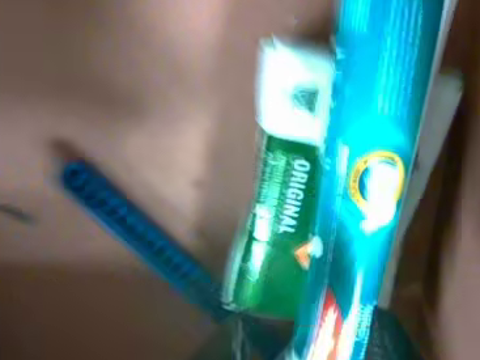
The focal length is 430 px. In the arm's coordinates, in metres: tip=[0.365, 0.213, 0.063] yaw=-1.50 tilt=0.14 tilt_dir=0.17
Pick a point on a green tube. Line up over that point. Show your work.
Green tube: pixel (281, 223)
Where the gripper would land: (292, 256)
Gap right in the image ~ -0.003 m
Gap up in the image ~ 0.011 m
Image right, in the arm's axes = (cos(yaw), sin(yaw)) = (cos(-1.50), sin(-1.50)) = (0.071, -0.997)
Image up, in the arm's axes = (-sin(yaw), cos(yaw)) = (0.997, 0.071)
Move = gap right * image right + gap up * image up = -0.003 * (0.071, -0.997) + 0.011 * (0.997, 0.071) = (0.011, 0.004) m
Target = tip + move = (0.365, 0.213) + (0.011, 0.004) = (0.376, 0.217) m
Length of the move = sqrt(0.011**2 + 0.004**2) = 0.012 m
Lined up before moving (within 0.02 m)? 0.012 < 0.02, so yes
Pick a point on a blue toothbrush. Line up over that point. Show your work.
Blue toothbrush: pixel (137, 231)
Where the gripper would land: (292, 256)
Gap right in the image ~ -0.058 m
Gap up in the image ~ -0.002 m
Image right, in the arm's axes = (cos(yaw), sin(yaw)) = (cos(-1.50), sin(-1.50)) = (0.071, -0.997)
Image up, in the arm's axes = (-sin(yaw), cos(yaw)) = (0.997, 0.071)
Move = gap right * image right + gap up * image up = -0.058 * (0.071, -0.997) + (-0.002) * (0.997, 0.071) = (-0.006, 0.058) m
Target = tip + move = (0.365, 0.213) + (-0.006, 0.058) = (0.359, 0.271) m
Length of the move = sqrt((-0.006)**2 + 0.058**2) = 0.058 m
Lined up before moving (within 0.02 m)? 0.058 >= 0.02, so no
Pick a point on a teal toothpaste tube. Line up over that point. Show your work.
Teal toothpaste tube: pixel (366, 143)
Where the gripper would land: (292, 256)
Gap right in the image ~ 0.017 m
Gap up in the image ~ 0.041 m
Image right, in the arm's axes = (cos(yaw), sin(yaw)) = (cos(-1.50), sin(-1.50)) = (0.071, -0.997)
Image up, in the arm's axes = (-sin(yaw), cos(yaw)) = (0.997, 0.071)
Move = gap right * image right + gap up * image up = 0.017 * (0.071, -0.997) + 0.041 * (0.997, 0.071) = (0.042, -0.014) m
Target = tip + move = (0.365, 0.213) + (0.042, -0.014) = (0.407, 0.199) m
Length of the move = sqrt(0.042**2 + (-0.014)**2) = 0.044 m
Lined up before moving (within 0.02 m)? 0.044 >= 0.02, so no
